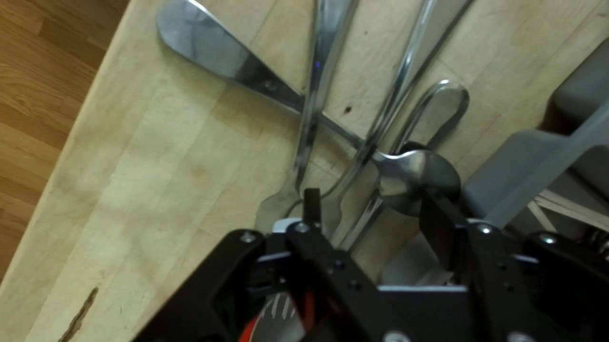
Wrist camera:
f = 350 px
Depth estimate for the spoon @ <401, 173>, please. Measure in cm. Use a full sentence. The distance between the lens and the spoon @ <401, 173> is 16.7 cm.
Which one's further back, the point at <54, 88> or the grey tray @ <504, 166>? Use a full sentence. For the point at <54, 88> versus the grey tray @ <504, 166>, the deeper object is the point at <54, 88>.
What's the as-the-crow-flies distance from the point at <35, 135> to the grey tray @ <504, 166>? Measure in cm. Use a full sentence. Taking depth into account, the point at <35, 135> and the grey tray @ <504, 166> are 125.1 cm apart.
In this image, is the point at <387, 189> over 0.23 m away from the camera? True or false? False
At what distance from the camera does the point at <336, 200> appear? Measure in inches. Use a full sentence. Seen from the camera, the point at <336, 200> lies at a depth of 6.9 in.
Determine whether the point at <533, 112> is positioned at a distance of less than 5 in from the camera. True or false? False
